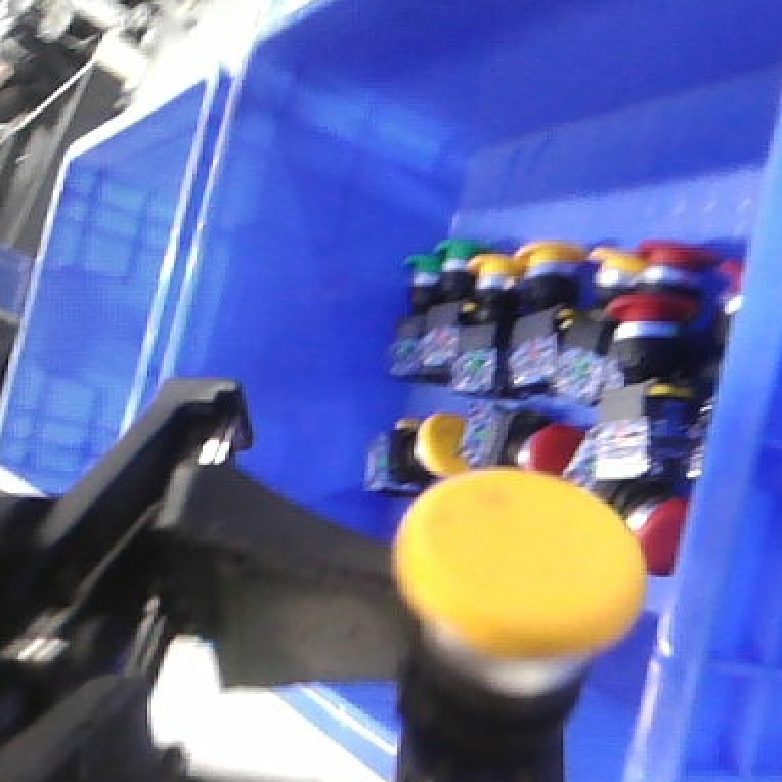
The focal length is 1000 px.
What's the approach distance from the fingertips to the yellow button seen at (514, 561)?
2.9 cm
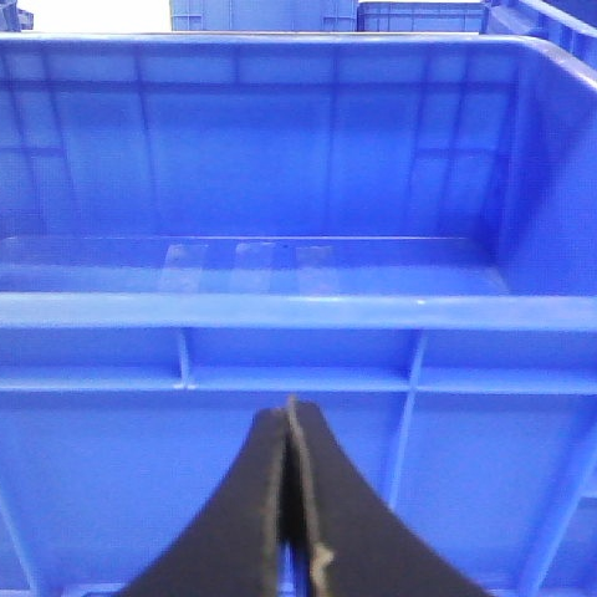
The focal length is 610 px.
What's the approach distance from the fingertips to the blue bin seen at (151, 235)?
36.2 cm
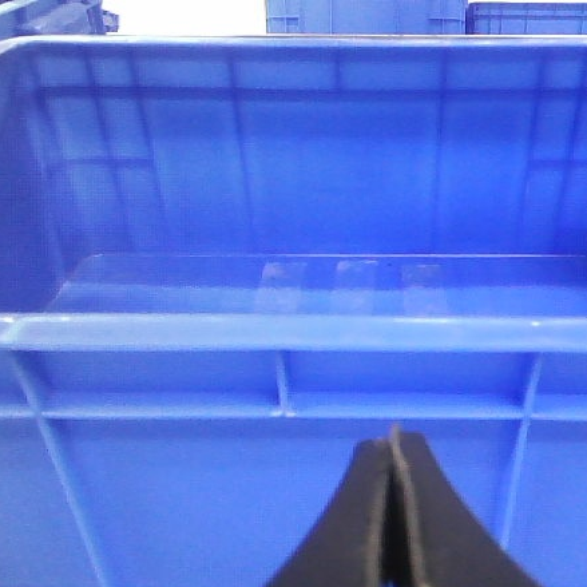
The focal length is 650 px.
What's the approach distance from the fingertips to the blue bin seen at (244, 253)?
36.3 cm
